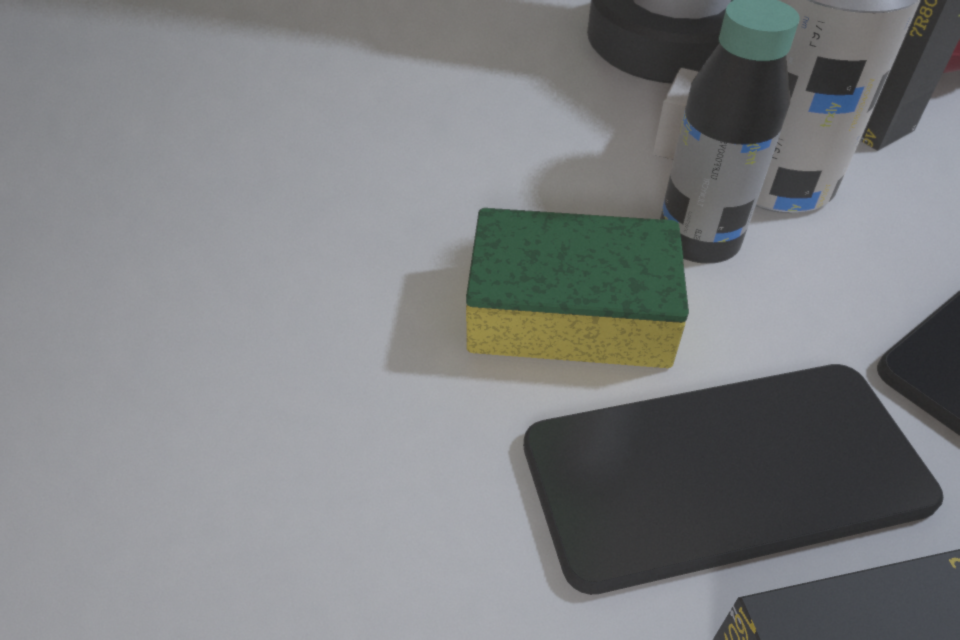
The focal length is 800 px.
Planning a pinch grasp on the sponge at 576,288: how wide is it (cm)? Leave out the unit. 9.4
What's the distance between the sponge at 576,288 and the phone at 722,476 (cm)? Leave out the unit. 9.7
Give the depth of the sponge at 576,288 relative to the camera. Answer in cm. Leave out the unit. 34.5
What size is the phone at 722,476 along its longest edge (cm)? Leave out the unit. 15.5
